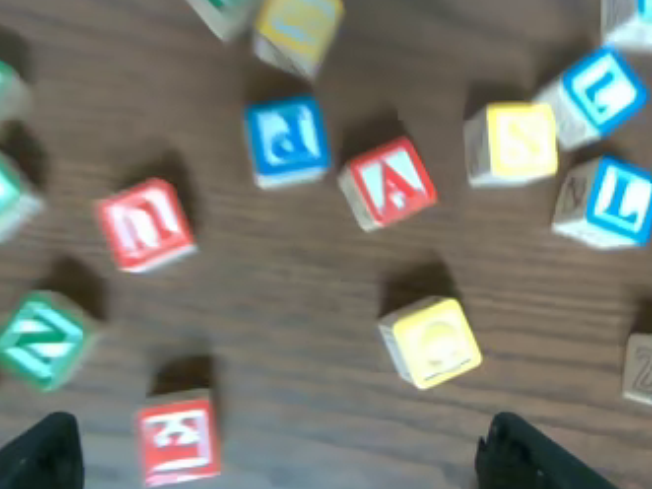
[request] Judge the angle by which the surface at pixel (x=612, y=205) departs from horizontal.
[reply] 0 degrees
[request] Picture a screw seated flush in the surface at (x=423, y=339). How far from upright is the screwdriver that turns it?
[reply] 3 degrees
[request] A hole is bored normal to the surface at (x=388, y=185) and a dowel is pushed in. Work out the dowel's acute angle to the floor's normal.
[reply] 2 degrees
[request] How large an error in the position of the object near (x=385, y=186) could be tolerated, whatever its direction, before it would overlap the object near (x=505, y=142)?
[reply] 0.025 m
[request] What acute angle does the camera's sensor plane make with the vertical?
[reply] 81 degrees
